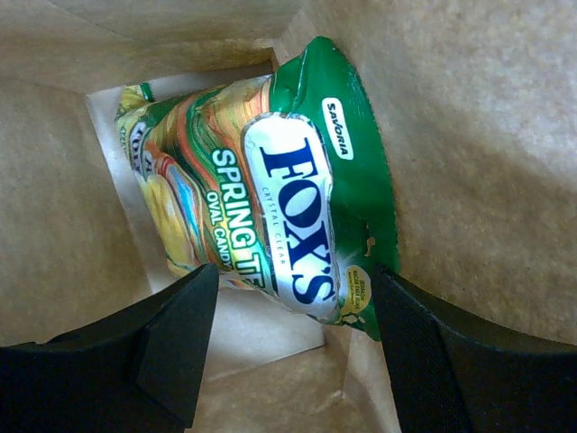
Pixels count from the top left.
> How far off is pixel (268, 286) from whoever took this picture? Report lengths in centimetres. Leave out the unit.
15.4
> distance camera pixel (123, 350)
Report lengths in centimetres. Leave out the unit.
7.0
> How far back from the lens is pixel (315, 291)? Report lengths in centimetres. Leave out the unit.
14.9
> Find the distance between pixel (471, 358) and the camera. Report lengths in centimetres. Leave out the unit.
6.4
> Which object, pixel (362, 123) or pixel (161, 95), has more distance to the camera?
pixel (161, 95)
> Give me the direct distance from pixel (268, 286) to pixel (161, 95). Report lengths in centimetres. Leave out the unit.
13.4
